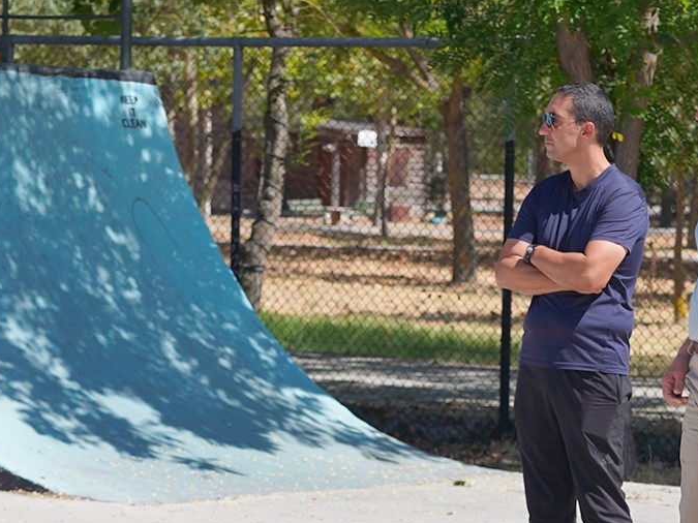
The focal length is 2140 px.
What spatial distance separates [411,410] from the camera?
47.3 ft

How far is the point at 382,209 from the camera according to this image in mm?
31186

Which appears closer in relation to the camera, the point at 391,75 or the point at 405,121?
the point at 391,75

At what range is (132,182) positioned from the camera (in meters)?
12.9

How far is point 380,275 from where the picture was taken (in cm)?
3307

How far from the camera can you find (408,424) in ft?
45.6

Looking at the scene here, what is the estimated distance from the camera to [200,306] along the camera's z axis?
12588mm

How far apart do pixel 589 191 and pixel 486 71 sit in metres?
5.67

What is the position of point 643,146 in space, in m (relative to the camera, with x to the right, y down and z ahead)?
(1.67, -0.65, 12.06)

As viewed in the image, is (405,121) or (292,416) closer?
(292,416)

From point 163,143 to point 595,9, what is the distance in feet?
10.2

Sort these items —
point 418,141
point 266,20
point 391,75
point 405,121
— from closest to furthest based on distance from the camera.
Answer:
point 266,20
point 391,75
point 405,121
point 418,141

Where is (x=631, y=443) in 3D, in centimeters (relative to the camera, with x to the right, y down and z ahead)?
(161, 104, 1217)

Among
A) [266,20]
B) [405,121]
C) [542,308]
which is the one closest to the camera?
[542,308]

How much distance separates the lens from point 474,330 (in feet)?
80.0

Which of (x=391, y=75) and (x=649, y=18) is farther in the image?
(x=391, y=75)

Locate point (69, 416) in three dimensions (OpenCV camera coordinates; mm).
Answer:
(-1436, 796, 11088)

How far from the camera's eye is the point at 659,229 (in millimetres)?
41306

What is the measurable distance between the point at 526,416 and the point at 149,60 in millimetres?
30615

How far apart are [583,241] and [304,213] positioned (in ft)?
166

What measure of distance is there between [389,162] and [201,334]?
4414cm

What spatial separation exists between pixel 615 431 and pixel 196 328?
5.89m

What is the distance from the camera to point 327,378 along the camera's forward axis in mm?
17824
